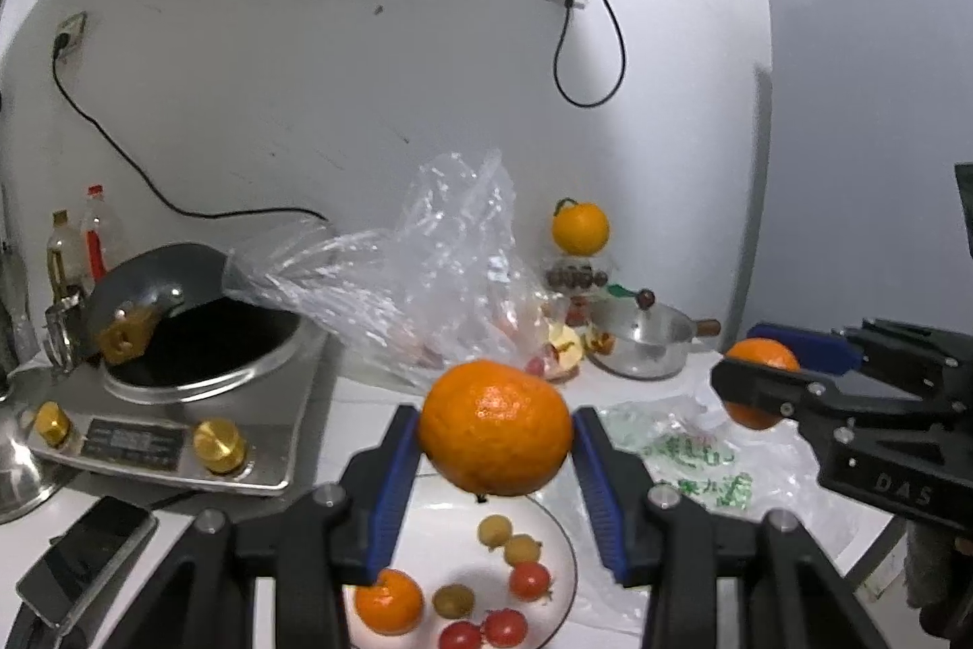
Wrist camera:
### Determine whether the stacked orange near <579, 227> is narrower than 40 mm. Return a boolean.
false

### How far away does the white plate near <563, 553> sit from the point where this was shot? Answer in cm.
25.2 cm

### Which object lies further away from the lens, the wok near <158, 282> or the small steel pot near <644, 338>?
the small steel pot

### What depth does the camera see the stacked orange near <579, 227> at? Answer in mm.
640 mm

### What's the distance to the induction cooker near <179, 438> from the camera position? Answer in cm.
25.4 cm

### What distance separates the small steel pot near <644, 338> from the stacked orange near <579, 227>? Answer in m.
0.211 m

